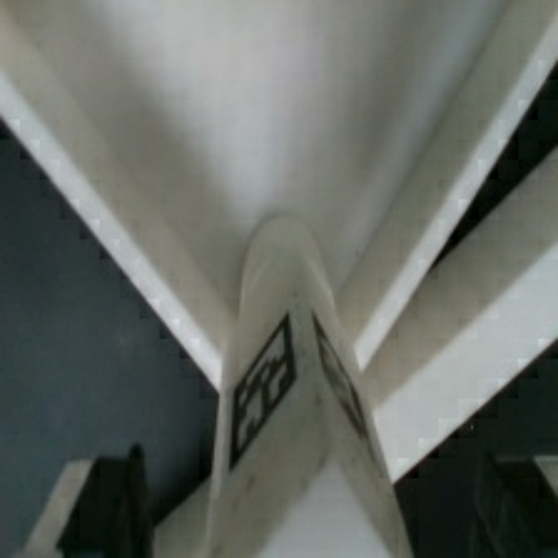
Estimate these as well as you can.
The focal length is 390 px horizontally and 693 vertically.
Q1. Distance of the point at (x=345, y=519) from camera < 20 cm? Answer yes or no.
A1. Yes

Q2. As seen in the photo, which lies farther from the camera: the point at (x=372, y=496) or the point at (x=462, y=100)?
A2. The point at (x=462, y=100)

Q3. Please tell me the depth of the point at (x=31, y=526) as seen from the camera. Roughly is fine.
A3. Approx. 18 cm

Q4. Camera-to-point at (x=397, y=437) range? Roughly is fine.
A4. Approx. 14 cm

Q5. Camera-to-point at (x=397, y=165) range? Roughly is fine.
A5. Approx. 15 cm

Q6. From the camera, how far is the point at (x=255, y=484)? Roughly is fine.
A6. Approx. 7 cm

